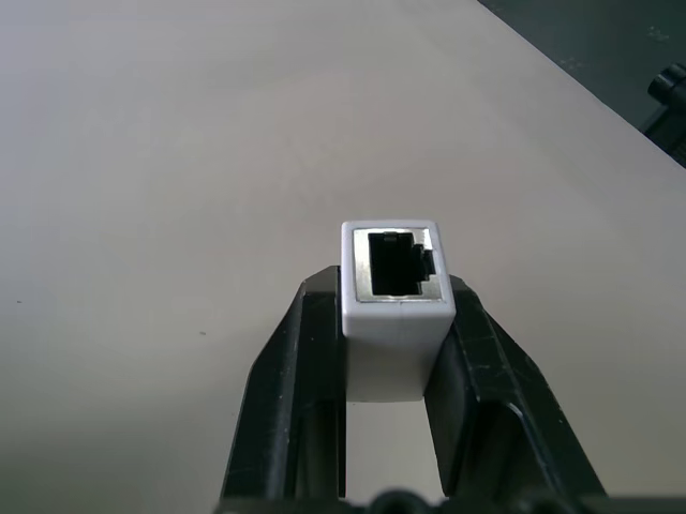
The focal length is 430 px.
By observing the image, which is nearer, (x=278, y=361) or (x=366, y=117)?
(x=278, y=361)

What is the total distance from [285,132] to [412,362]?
126 mm

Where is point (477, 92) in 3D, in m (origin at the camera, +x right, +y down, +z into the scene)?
(0.060, -0.075, 0.189)

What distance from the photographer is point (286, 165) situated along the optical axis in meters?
0.16

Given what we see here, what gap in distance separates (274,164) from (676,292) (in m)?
0.14

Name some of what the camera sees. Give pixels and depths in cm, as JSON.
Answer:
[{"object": "white coupler", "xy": [396, 312], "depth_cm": 6.8}]

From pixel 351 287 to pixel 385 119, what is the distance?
127 mm

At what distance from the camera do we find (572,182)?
15.7cm

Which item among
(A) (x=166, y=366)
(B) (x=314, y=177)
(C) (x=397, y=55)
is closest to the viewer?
(A) (x=166, y=366)

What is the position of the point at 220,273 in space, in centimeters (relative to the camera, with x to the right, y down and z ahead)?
(-3.9, 0.5, 13.5)

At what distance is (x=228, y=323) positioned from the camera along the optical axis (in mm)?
125

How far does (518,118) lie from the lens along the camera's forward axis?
17.9 cm

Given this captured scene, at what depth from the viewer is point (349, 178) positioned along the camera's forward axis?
160mm

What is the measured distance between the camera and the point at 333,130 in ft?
0.57

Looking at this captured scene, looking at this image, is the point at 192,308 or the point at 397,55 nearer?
the point at 192,308

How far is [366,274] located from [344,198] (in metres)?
0.09

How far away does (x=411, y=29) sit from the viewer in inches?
8.62

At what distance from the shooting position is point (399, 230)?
77 millimetres
